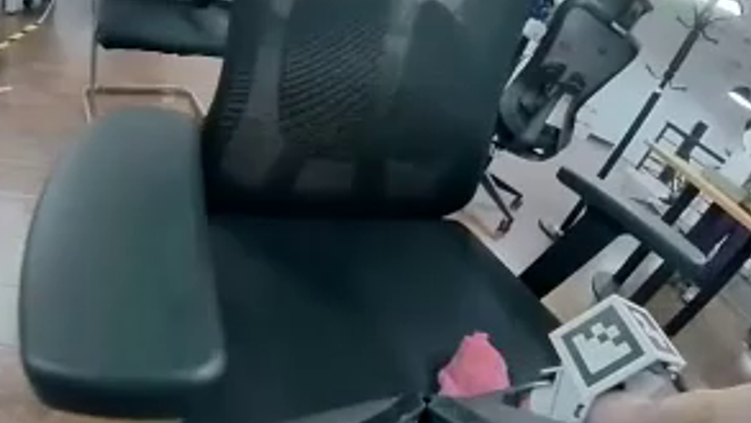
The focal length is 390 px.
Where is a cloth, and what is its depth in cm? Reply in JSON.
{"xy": [470, 367], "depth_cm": 38.2}
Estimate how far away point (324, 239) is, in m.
0.513
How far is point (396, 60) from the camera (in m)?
0.493
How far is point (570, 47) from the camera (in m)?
1.419
